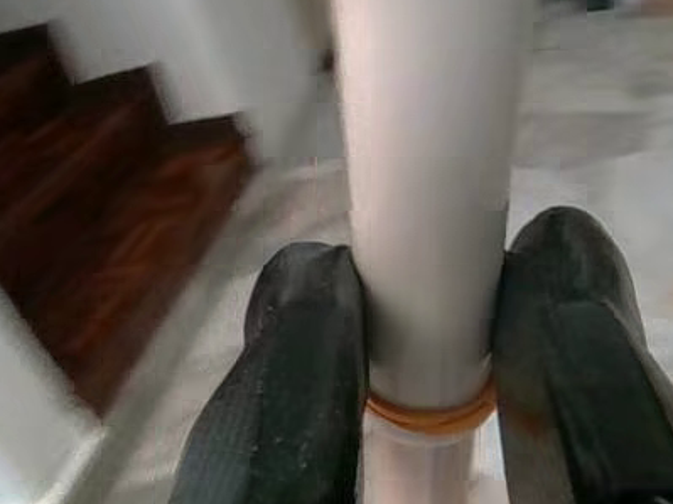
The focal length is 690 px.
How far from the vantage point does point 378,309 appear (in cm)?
9.1

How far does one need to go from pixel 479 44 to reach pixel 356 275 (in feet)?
0.117

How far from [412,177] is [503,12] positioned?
0.066 feet

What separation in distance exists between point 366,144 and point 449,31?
16 millimetres

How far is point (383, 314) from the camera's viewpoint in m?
0.092

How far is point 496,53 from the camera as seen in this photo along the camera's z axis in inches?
2.72

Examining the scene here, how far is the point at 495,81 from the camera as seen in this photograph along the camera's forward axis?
0.071m

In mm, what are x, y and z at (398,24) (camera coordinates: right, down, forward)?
(6, -22, 66)

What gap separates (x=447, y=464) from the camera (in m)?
0.112

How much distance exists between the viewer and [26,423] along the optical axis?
0.996m

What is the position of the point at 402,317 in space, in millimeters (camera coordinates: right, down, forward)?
(9, 9, 90)

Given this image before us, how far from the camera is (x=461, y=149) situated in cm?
7.5

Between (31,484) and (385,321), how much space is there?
1055 millimetres

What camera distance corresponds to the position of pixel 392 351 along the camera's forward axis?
95mm

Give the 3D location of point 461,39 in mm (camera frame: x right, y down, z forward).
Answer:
(12, -21, 67)

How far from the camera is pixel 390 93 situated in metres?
0.070
